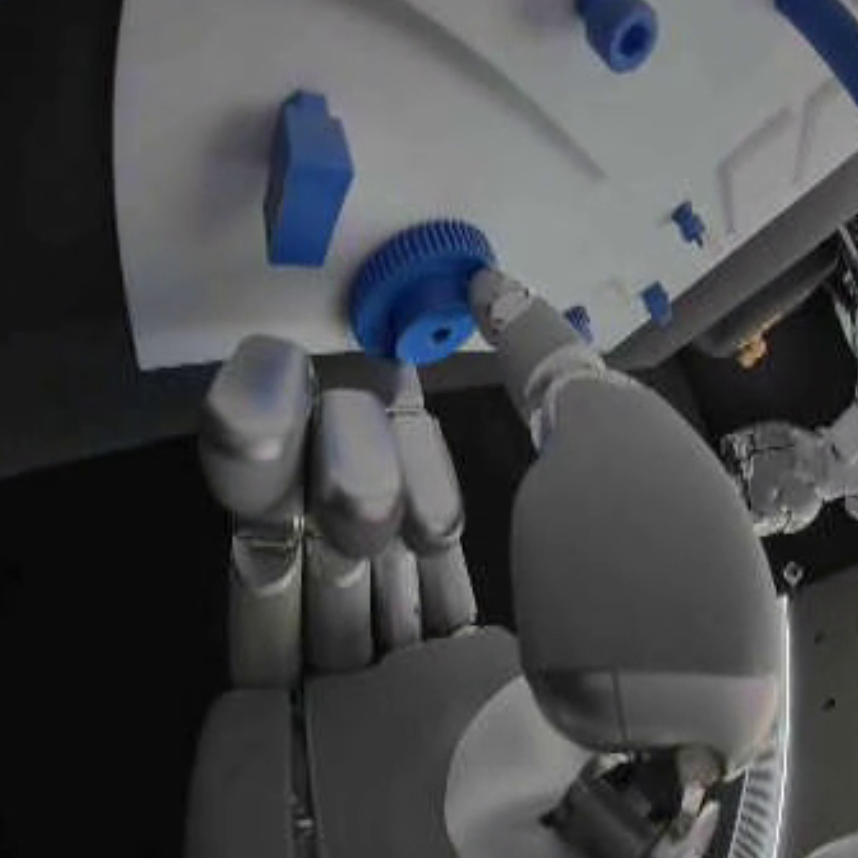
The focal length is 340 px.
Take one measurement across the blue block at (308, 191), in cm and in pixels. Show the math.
Real size ≈ 3.1 cm
Endpoints: (298, 267), (321, 94)
Size in pixels = √((321 − 298)² + (267 − 94)²) = 175 px
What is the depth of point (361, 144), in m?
0.07
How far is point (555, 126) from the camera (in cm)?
8.8
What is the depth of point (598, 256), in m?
0.17
